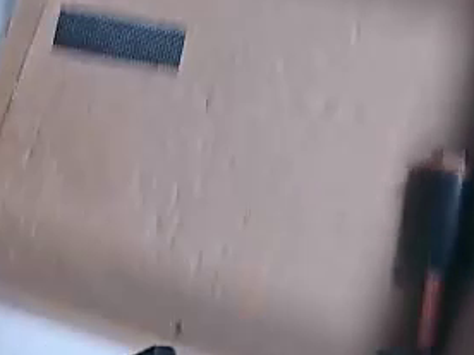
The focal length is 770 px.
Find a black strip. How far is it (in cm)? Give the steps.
Pixel: (98, 33)
Edges: (57, 26), (182, 49)
Apparent size = sqrt((182 - 57)**2 + (49 - 26)**2) = 127 px
Real size ~ 4.8 cm
Distance from the camera = focal length * real size / apparent size = 770 * 4.8 / 127 = 29.1 cm
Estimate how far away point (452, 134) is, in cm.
28.4
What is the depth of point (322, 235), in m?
0.28
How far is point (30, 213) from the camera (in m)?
0.29
